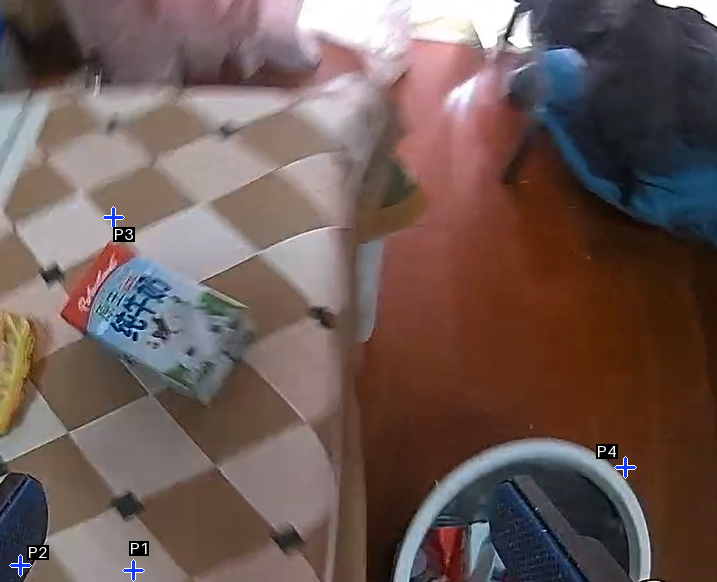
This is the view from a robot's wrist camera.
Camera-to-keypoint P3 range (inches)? 11.8
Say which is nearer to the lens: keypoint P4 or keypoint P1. keypoint P1
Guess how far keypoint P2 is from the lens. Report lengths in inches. 3.0
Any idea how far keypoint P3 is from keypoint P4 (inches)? 30.1
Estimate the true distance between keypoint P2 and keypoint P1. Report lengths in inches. 6.9
